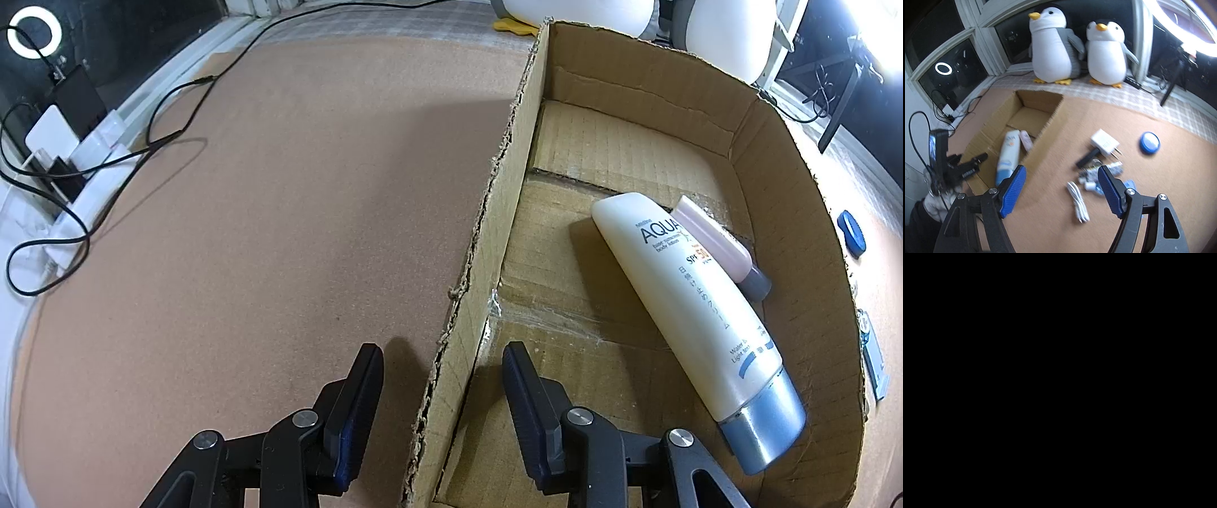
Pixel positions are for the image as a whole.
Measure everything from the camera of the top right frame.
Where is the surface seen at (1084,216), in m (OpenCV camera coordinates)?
(0.037, 0.129, 0.157)

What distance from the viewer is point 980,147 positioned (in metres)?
0.257

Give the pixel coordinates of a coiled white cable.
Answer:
[1078,202]

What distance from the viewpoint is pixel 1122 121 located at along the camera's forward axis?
0.838 feet

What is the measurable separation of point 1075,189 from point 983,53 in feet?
2.471

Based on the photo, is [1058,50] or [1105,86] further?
[1105,86]

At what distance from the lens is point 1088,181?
0.639 feet

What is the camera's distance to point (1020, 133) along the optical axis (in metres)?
0.263

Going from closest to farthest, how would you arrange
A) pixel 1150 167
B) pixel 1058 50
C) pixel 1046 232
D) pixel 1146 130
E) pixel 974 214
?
pixel 974 214
pixel 1046 232
pixel 1150 167
pixel 1146 130
pixel 1058 50

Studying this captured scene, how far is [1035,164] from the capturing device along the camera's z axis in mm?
216

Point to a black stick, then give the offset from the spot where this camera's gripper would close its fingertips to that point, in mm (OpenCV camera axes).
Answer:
[1087,156], offset (46, 3, 85)

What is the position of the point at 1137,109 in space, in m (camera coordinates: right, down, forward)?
(0.199, -0.069, 0.268)

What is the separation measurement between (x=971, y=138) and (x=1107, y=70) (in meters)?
0.481

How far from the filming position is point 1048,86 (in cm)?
39.0

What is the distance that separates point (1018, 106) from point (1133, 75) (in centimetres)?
40.0

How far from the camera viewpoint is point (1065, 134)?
10.48 inches

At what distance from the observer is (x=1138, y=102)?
0.281 meters

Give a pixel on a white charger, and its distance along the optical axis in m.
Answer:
(1105, 145), 0.209 m

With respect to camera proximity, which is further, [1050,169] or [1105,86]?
[1105,86]

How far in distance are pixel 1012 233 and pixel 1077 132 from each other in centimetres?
25.9
